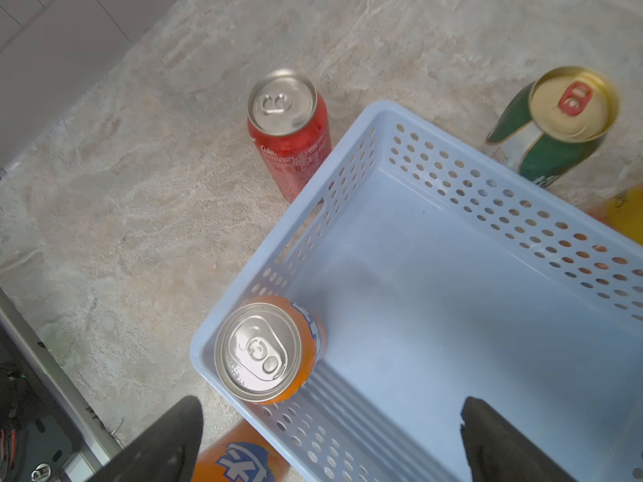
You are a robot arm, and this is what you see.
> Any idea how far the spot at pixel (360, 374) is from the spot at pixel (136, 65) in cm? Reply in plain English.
The distance from the spot at pixel (360, 374) to the spot at pixel (136, 65) is 50 cm.
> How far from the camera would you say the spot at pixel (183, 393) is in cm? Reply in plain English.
The depth at the spot at pixel (183, 393) is 28 cm.
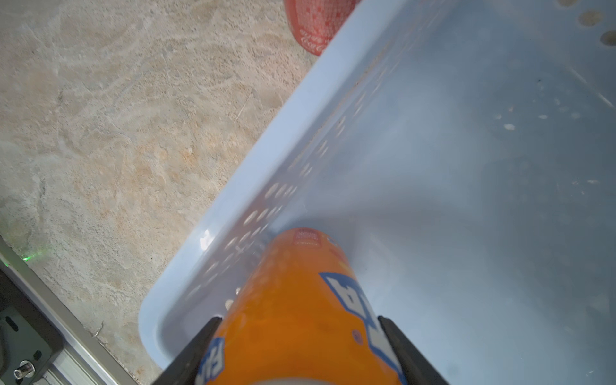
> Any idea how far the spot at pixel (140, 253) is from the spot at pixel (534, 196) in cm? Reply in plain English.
The distance from the spot at pixel (140, 253) to the spot at pixel (534, 196) is 29 cm.
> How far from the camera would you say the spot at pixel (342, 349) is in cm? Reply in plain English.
The depth at the spot at pixel (342, 349) is 6 cm.
